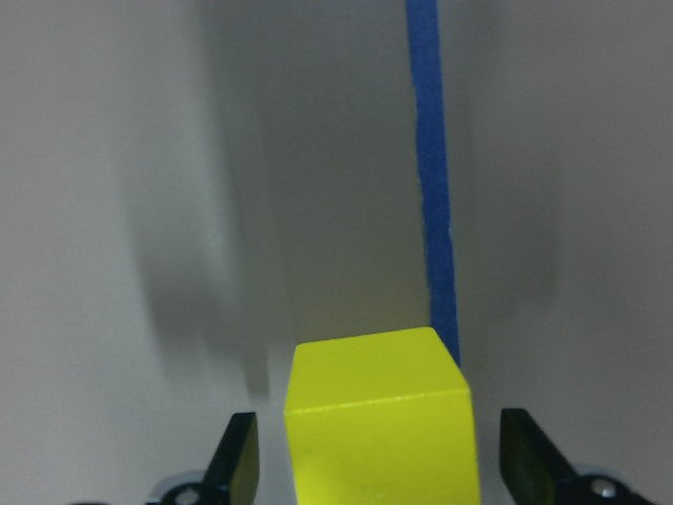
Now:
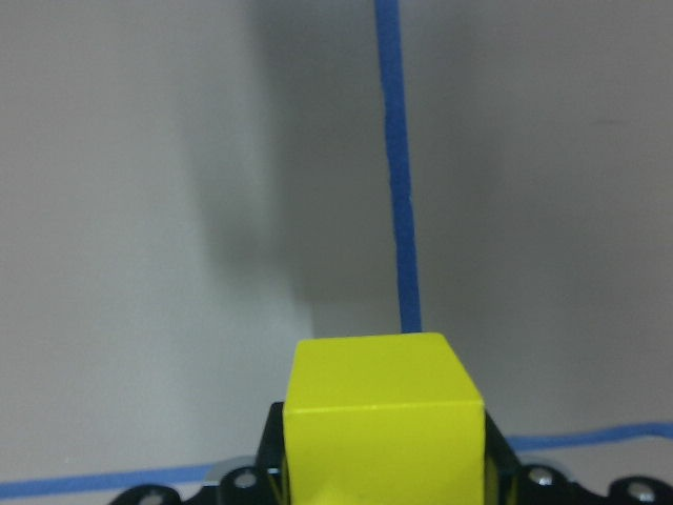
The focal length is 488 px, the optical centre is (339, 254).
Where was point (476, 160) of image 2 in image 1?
[536, 179]
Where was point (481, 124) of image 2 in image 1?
[543, 131]
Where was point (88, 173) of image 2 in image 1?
[15, 198]
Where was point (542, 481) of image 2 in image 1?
on the gripper
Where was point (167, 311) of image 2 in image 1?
[127, 379]
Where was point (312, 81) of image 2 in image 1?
[319, 73]
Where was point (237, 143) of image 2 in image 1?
[217, 157]
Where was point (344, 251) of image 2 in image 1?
[361, 299]
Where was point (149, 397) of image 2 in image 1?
[106, 487]
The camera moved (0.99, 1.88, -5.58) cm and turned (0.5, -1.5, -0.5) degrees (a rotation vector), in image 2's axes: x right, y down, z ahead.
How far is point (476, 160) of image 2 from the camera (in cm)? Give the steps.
Match in image 1: (536, 179)
Lens distortion: small
Without the rotation = (536, 179) rotated by (-0.5, 1.5, 0.5) degrees = (551, 184)
Disparity in x = 551 - 476 = 75 px
Pixels from centre = 551 - 339 = 212 px
Depth = (focal length * move right - pixels from centre * move ahead) / disparity = (488 * 0.99 - 212 * (-5.58)) / 75 = (483.12 - (-1182.96)) / 75 = 1666.08 / 75 = 22.2 cm
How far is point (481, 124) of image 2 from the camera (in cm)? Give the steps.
Match in image 1: (543, 131)
Lens distortion: small
Without the rotation = (543, 131) rotated by (-0.5, 1.5, 0.5) degrees = (559, 136)
Disparity in x = 559 - 481 = 78 px
Pixels from centre = 559 - 339 = 220 px
Depth = (focal length * move right - pixels from centre * move ahead) / disparity = (488 * 0.99 - 220 * (-5.58)) / 78 = (483.12 - (-1227.6)) / 78 = 1710.72 / 78 = 21.9 cm
